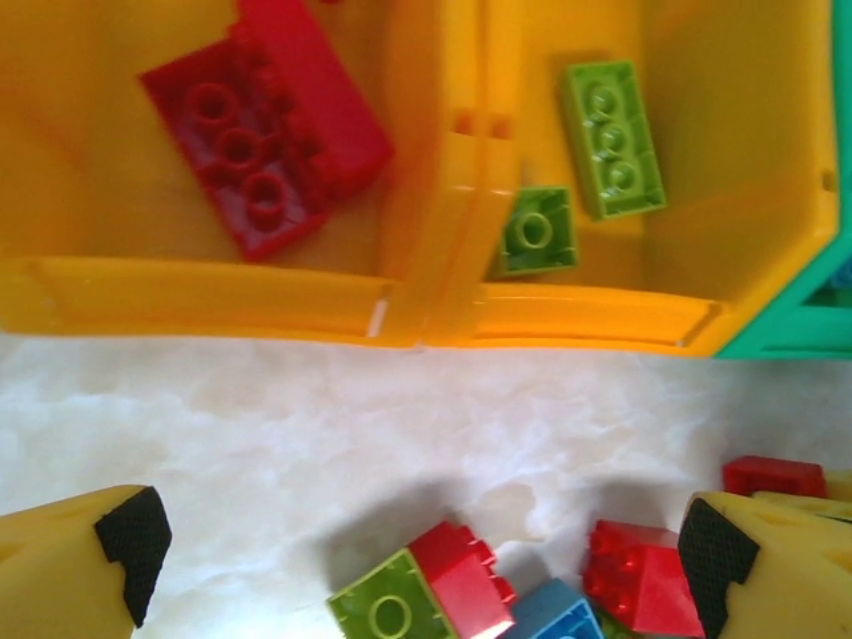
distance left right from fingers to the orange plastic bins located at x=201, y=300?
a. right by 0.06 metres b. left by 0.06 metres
b.
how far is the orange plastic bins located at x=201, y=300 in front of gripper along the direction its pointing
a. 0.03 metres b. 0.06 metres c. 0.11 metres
b.
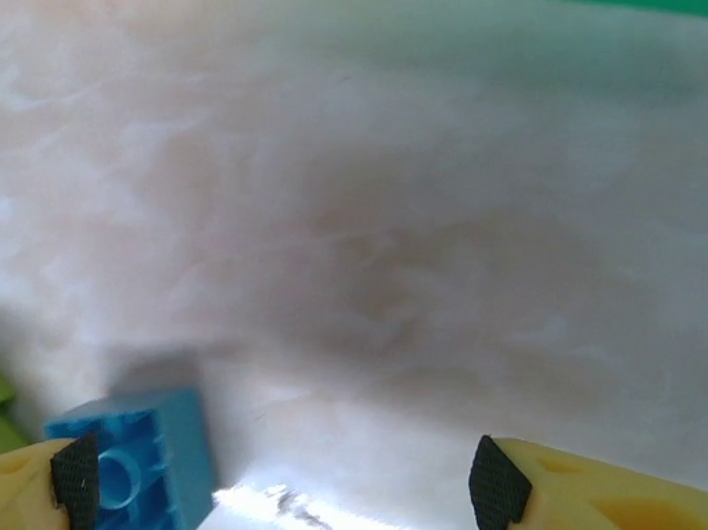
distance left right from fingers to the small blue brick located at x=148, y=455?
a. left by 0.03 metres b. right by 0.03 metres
a.
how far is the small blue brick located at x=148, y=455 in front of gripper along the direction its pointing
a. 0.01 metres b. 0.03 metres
b.
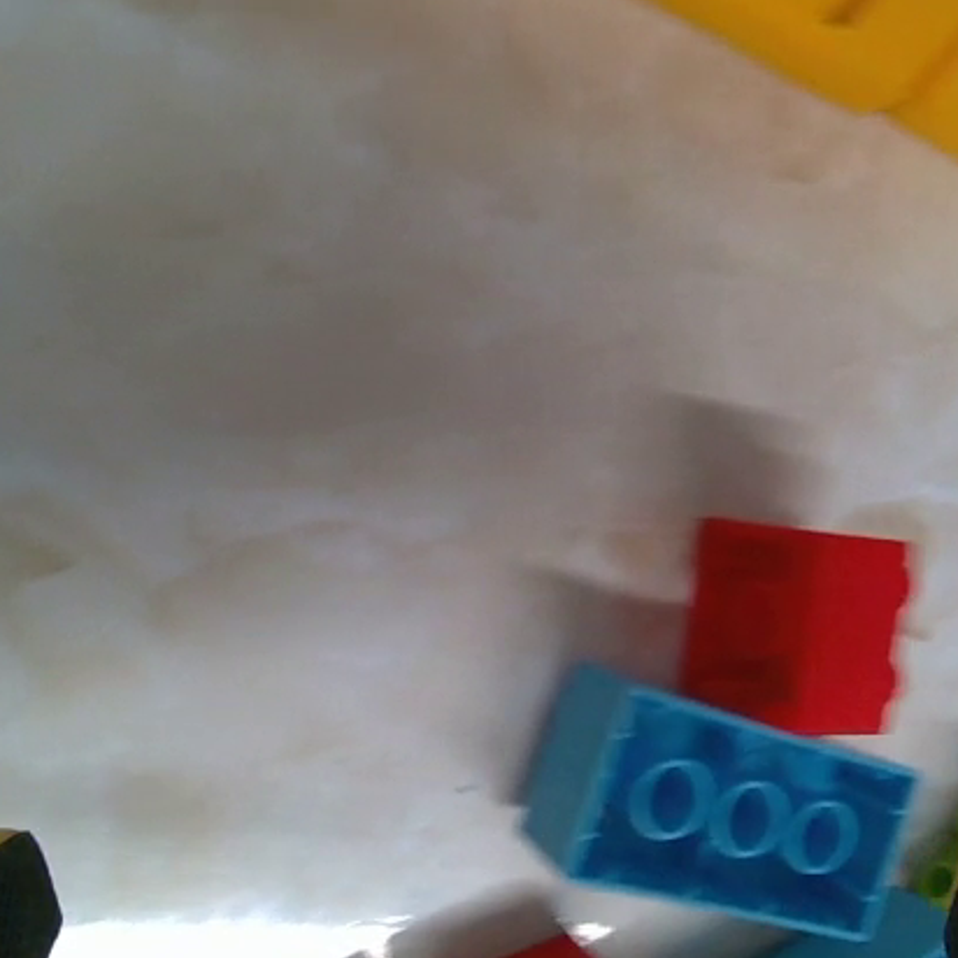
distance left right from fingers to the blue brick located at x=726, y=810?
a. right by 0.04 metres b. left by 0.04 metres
a.
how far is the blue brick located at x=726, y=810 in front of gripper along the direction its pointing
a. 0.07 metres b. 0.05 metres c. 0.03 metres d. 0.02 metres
b.
